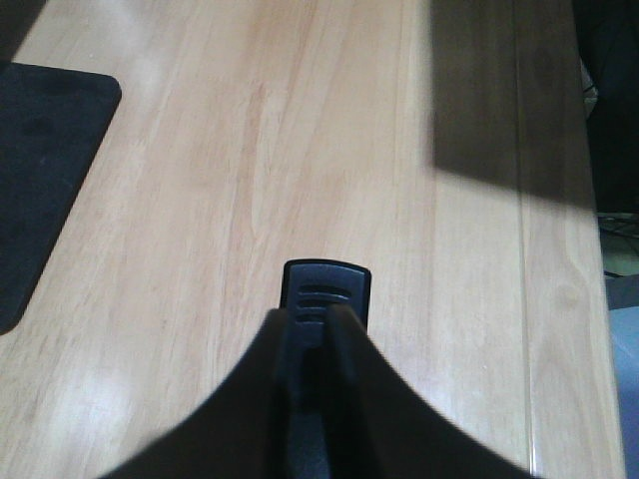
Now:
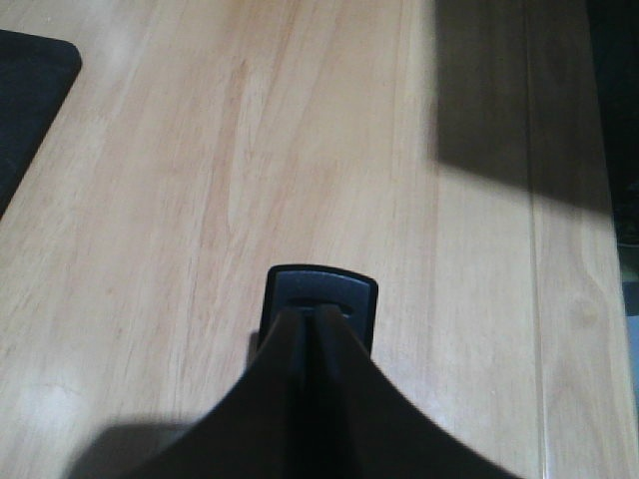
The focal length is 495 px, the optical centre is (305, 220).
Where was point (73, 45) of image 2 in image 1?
[114, 78]
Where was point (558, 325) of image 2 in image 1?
[544, 308]
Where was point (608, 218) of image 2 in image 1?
[591, 212]
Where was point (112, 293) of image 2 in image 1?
[157, 291]
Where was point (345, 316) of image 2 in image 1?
[346, 298]
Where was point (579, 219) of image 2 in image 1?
[564, 214]
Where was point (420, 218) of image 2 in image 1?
[420, 218]
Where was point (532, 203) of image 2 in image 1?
[521, 201]
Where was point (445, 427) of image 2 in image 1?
[443, 397]
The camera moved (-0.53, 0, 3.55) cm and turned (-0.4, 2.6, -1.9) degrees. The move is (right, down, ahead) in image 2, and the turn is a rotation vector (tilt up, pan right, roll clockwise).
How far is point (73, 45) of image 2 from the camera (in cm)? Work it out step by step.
Match in image 1: (114, 78)
Lens distortion: small
Without the rotation = (114, 78) rotated by (0.4, -2.6, 1.9) degrees = (92, 65)
Disparity in y = 65 - 45 = 20 px
Pixels from centre = 65 - 220 = -155 px
Depth = (focal length × move down - pixels from centre × move ahead) / disparity = (495 × 0 - (-155) × 3.55) / 20 = (0 - (-550.25)) / 20 = 550.25 / 20 = 27.5 cm
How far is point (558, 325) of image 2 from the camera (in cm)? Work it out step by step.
Match in image 1: (544, 308)
Lens distortion: small
Without the rotation = (544, 308) rotated by (0.4, -2.6, 1.9) degrees = (514, 310)
Disparity in x = 514 - 558 = -44 px
Pixels from centre = 514 - 305 = 209 px
Depth = (focal length × move right - pixels from centre × move ahead) / disparity = (495 × (-0.53) - 209 × 3.55) / (-44) = (-262.35 - 741.95) / (-44) = -1004.3 / (-44) = 22.8 cm
